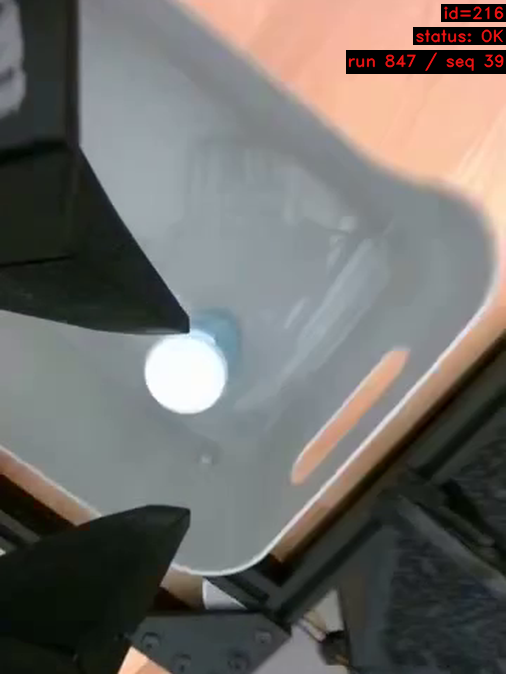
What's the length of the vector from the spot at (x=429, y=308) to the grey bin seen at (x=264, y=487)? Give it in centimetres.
8.3 cm.
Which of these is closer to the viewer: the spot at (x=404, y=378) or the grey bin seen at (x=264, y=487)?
The spot at (x=404, y=378).
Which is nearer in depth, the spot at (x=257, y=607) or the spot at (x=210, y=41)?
The spot at (x=210, y=41).
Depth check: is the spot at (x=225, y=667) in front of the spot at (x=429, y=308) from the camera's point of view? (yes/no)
No.
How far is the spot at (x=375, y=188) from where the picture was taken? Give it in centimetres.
15.6 cm.
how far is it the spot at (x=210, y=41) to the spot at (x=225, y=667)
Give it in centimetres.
26.1 cm.
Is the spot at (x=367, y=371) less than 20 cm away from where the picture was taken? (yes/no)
Yes.
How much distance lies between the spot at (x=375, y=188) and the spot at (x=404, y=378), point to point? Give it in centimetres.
6.6 cm.
